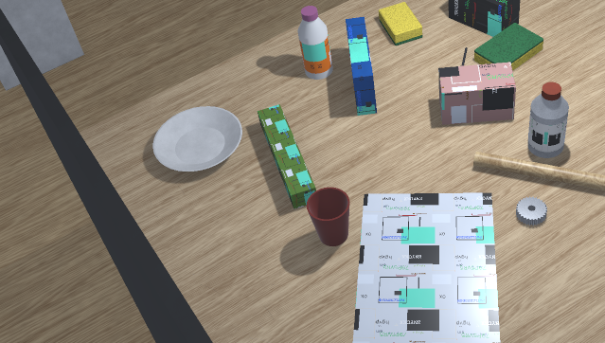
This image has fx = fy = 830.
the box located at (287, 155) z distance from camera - 1.42 m.
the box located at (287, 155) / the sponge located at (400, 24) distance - 0.40 m.
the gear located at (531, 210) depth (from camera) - 1.32 m.
